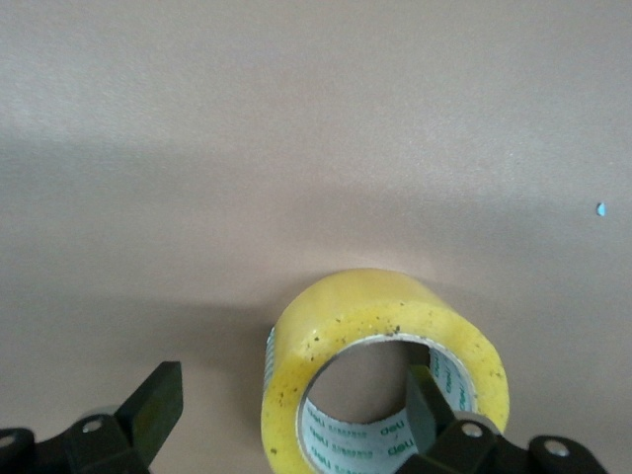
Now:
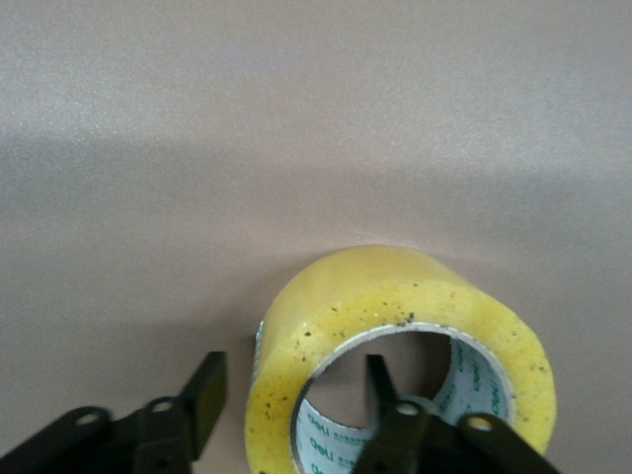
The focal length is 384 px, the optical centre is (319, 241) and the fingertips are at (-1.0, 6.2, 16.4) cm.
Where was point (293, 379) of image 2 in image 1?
[302, 374]
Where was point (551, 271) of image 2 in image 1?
[515, 296]
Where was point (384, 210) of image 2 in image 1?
[379, 239]
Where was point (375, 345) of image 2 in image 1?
[368, 350]
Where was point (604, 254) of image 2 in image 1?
[559, 284]
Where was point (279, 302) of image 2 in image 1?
[291, 312]
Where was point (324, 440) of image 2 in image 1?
[320, 430]
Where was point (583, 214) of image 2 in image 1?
[543, 250]
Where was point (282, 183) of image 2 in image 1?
[287, 202]
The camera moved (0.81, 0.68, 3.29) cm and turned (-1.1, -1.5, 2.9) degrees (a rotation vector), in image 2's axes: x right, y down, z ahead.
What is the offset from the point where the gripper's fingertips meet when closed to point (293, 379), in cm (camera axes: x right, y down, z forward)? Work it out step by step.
Same point in image 1: (302, 374)
Lens distortion: small
Corrected for the turn = (302, 374) rotated by (1.1, 1.5, -2.9) degrees = (319, 366)
Shift in x = 319 − 293 = 26 px
Pixels from centre = 319 − 319 = 0 px
Depth = (focal length × move right − pixels from centre × move ahead) / shift = (384 × 0.81 − 0 × 3.29) / 26 = (311.04 − 0) / 26 = 311.04 / 26 = 12.0 cm
Right of the camera = (x − centre x) × depth / focal length = (293 − 319) × 12.0 / 384 = -0.8 cm
Down from the camera = (y − centre y) × depth / focal length = (379 − 241) × 12.0 / 384 = 4.3 cm
Offset = (right, down, depth) − fingertips = (-0.8, 4.3, 12.0) − (-1.0, 6.2, 16.4) = (0.2, -1.9, -4.4) cm
Is that point where the fingertips would close? no
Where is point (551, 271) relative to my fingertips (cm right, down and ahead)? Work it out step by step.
Same point in image 1: (515, 296)
Lens distortion: small
Corrected for the turn = (515, 296) rotated by (1.1, 1.5, -2.9) degrees = (530, 279)
Shift in x = 530 − 551 = -21 px
Pixels from centre = 530 − 319 = 211 px
Depth = (focal length × move right − pixels from centre × move ahead) / shift = (384 × 0.81 − 211 × 3.29) / (-21) = (311.04 − 694.19) / (-21) = -383.15 / (-21) = 18.2 cm
Right of the camera = (x − centre x) × depth / focal length = (551 − 319) × 18.2 / 384 = 11.0 cm
Down from the camera = (y − centre y) × depth / focal length = (271 − 241) × 18.2 / 384 = 1.4 cm
Offset = (right, down, depth) − fingertips = (11.0, 1.4, 18.2) − (-1.0, 6.2, 16.4) = (12.0, -4.8, 1.8) cm
Is that point where the fingertips would close? no
